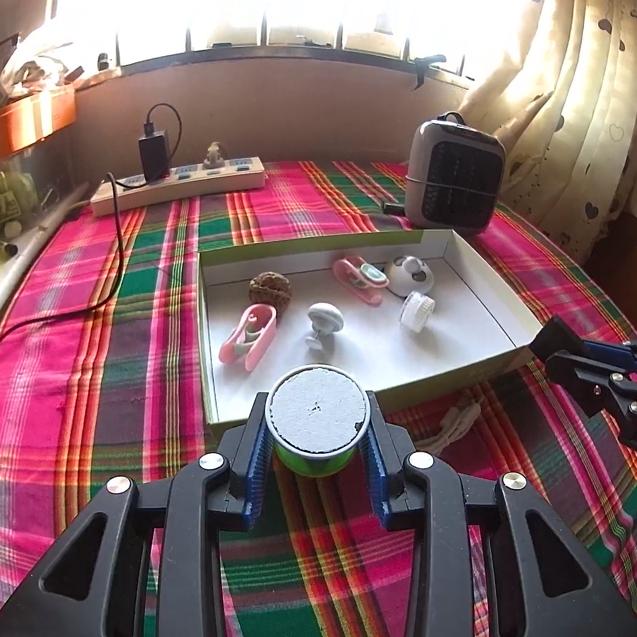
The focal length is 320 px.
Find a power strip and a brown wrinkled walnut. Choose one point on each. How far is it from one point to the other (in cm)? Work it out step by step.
Power strip: at (241, 172), depth ≈ 38.4 cm
Brown wrinkled walnut: at (269, 288), depth ≈ 21.6 cm
Gap in the image plane ≈ 18.9 cm
Depth gap = 38.4 - 21.6 = 16.8 cm
Straight-line distance = sqrt(gap in the image plane^2 + depth gap^2) = sqrt(18.9^2 + 16.8^2) = 25.3 cm
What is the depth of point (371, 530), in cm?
13.3
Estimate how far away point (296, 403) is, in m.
0.098
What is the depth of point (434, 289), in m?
0.267
